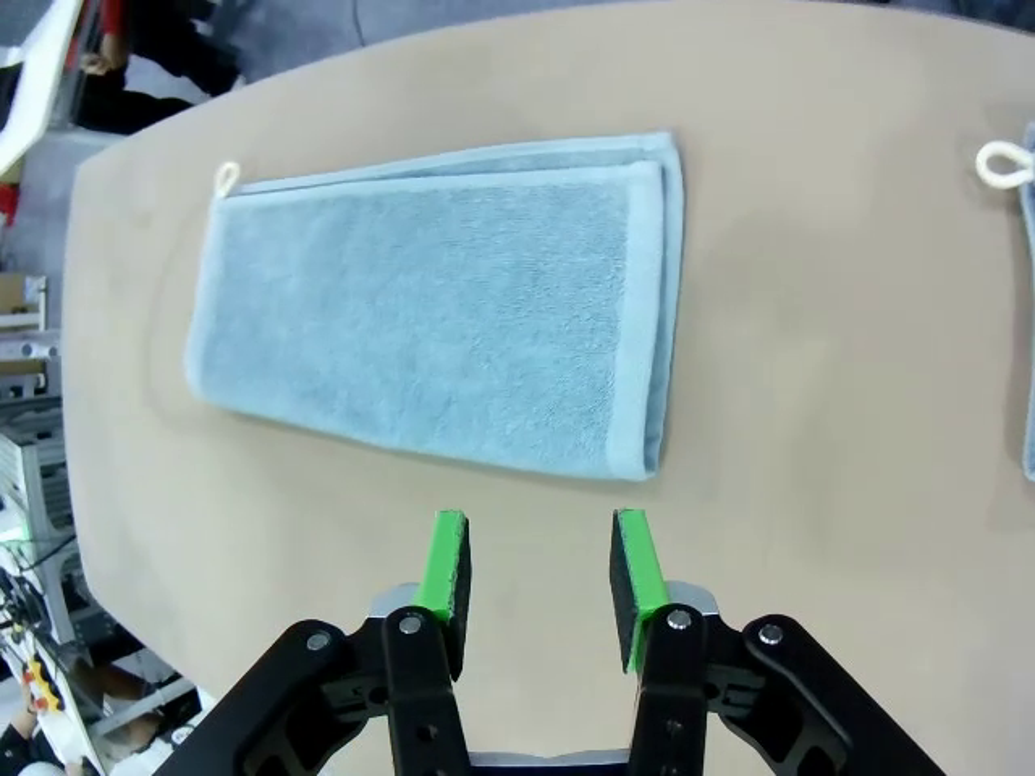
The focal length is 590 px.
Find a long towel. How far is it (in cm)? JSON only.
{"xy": [435, 306], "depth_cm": 33.4}
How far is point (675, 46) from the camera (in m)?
0.262
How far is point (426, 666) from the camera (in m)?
0.090
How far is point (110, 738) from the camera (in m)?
1.470
